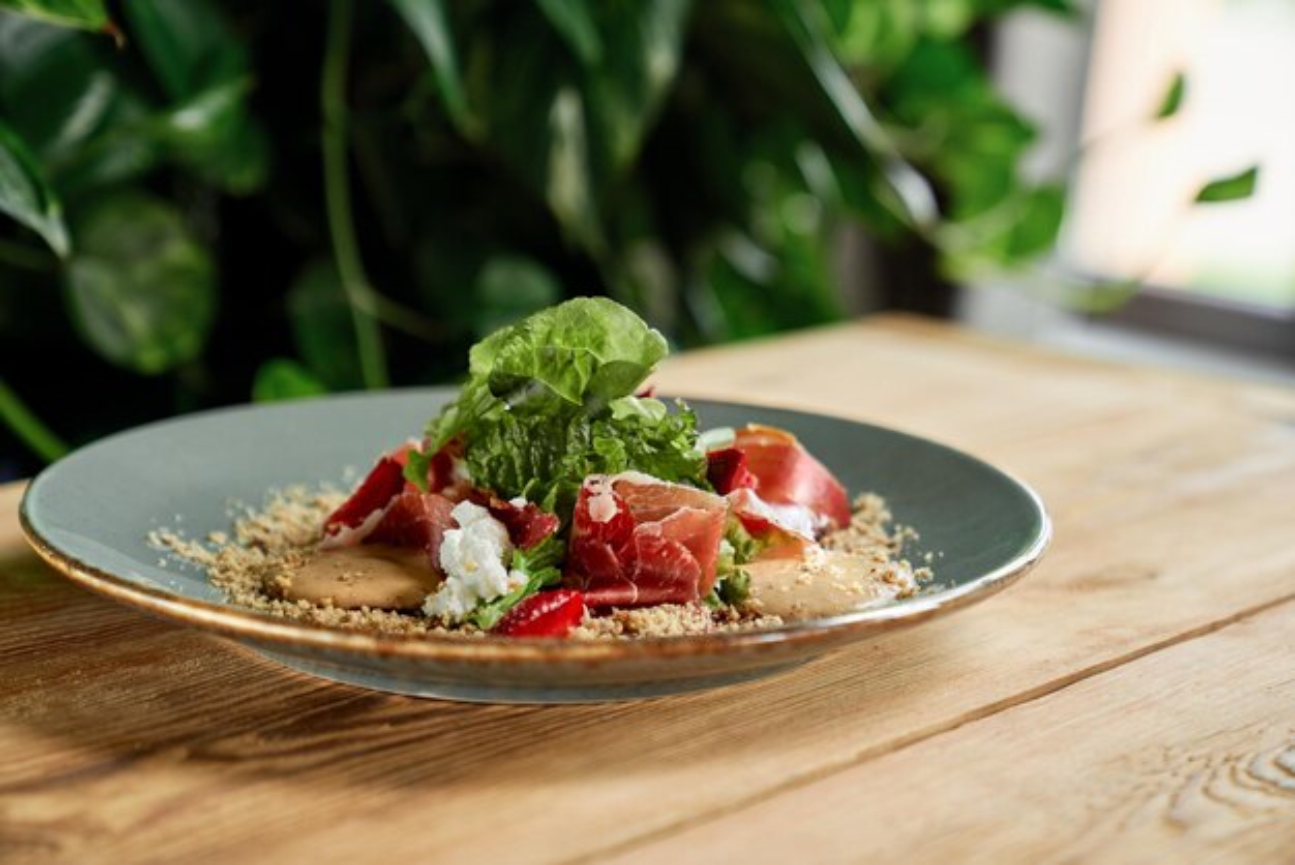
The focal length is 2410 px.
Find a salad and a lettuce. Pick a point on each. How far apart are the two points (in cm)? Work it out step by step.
Salad: pixel (567, 510), depth: about 64.7 cm
Lettuce: pixel (567, 406), depth: about 65.2 cm
Offset in the image plane: about 2.8 cm
Depth offset = 65.2 - 64.7 = 0.5 cm
Total distance = sqrt(offset in the image plane^2 + depth offset^2) = sqrt(2.8^2 + 0.5^2) = 2.8 cm
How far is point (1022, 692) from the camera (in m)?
0.633
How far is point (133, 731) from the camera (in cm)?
59.2
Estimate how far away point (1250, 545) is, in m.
0.776
